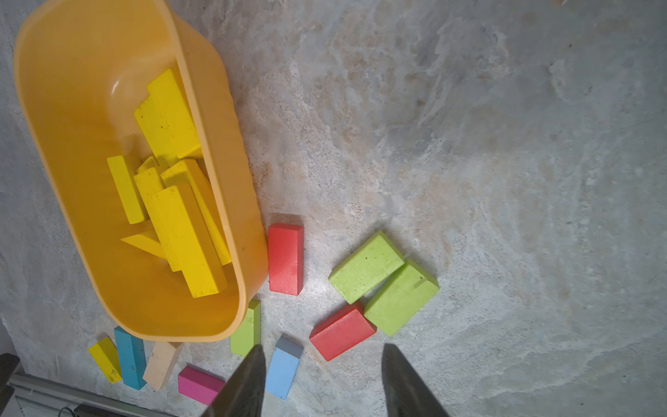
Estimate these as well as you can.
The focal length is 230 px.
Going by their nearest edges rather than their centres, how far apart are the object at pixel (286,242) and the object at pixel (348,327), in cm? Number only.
3

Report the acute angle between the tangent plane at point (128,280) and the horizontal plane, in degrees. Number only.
83

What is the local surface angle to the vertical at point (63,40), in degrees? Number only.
7

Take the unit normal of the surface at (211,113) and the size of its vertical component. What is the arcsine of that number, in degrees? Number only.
11

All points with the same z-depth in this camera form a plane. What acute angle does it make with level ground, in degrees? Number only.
18

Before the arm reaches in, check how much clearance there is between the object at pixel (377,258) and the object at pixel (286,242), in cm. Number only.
3

